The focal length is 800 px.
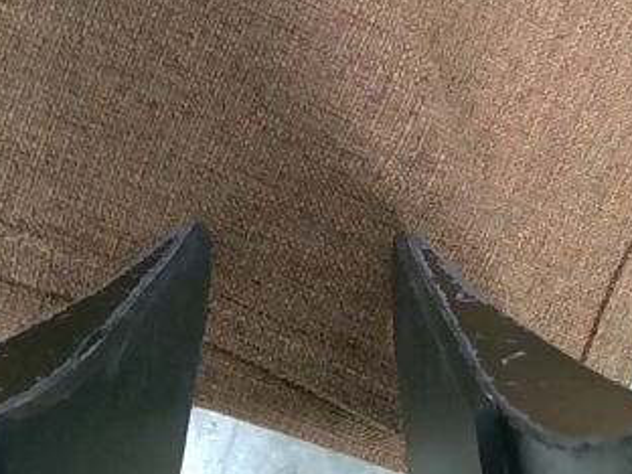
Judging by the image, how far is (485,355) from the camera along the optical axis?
8.9 cm

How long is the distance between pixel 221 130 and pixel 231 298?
0.105 ft

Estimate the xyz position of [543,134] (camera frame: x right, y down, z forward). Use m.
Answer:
(0.050, -0.022, 0.171)

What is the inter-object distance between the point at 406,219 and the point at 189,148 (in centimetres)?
4.5

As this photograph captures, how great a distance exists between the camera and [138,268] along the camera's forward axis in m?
0.121

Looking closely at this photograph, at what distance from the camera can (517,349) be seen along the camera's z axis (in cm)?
9.1

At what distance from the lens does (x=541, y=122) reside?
0.558 feet

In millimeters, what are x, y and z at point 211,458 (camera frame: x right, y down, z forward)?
(-22, 46, 173)

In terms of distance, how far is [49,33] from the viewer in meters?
0.132

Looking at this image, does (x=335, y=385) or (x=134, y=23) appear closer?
(x=134, y=23)

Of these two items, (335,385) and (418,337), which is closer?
(418,337)

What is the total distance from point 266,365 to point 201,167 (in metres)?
0.041

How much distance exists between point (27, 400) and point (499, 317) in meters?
0.057

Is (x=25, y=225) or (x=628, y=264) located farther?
(x=628, y=264)

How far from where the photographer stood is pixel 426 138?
0.512 ft

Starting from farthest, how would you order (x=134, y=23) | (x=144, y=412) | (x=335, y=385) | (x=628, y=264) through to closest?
(x=628, y=264) → (x=335, y=385) → (x=134, y=23) → (x=144, y=412)

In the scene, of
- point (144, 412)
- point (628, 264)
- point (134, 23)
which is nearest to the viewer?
point (144, 412)

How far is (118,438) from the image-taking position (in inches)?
3.68

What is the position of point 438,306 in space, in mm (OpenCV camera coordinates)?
(16, 9, 104)

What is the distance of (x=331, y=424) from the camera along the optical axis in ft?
0.541

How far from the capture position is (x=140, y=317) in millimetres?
102

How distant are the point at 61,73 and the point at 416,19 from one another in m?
0.067

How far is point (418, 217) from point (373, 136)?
0.020m
